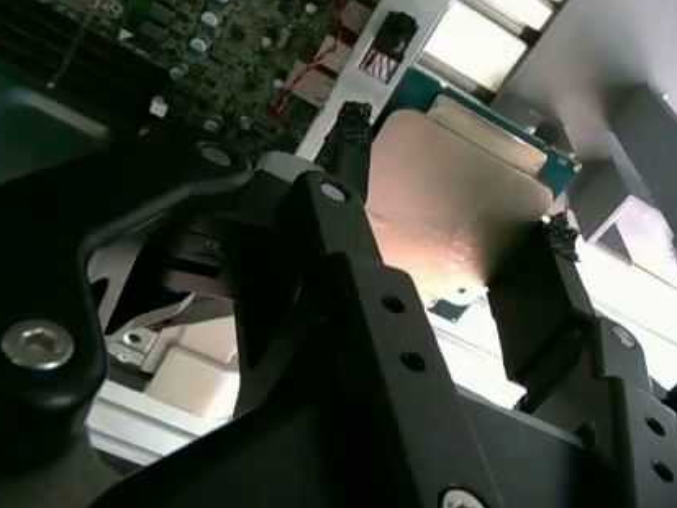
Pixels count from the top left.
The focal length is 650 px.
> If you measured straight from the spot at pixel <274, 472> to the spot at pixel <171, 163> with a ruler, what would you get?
53 mm
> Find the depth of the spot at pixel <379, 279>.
89 mm
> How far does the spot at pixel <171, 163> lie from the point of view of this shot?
101 mm
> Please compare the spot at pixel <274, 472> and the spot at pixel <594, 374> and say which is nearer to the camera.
the spot at pixel <274, 472>
